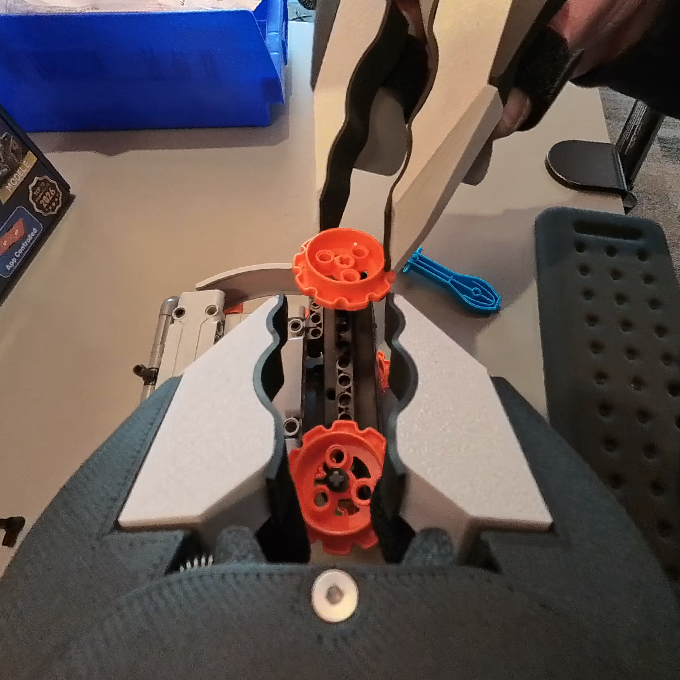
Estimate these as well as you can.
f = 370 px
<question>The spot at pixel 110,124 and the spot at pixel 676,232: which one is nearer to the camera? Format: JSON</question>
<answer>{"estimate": "spot at pixel 110,124"}</answer>
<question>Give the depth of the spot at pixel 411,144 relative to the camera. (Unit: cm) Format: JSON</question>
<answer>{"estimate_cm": 12.8}</answer>
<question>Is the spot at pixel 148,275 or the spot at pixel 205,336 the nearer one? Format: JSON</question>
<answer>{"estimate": "spot at pixel 205,336"}</answer>
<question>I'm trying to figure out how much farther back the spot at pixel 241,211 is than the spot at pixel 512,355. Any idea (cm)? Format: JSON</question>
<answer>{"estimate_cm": 5.3}</answer>
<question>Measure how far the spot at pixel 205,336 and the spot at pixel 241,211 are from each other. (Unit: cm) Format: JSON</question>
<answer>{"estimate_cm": 19.3}</answer>
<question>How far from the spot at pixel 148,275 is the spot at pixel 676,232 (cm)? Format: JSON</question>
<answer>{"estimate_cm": 205.2}</answer>
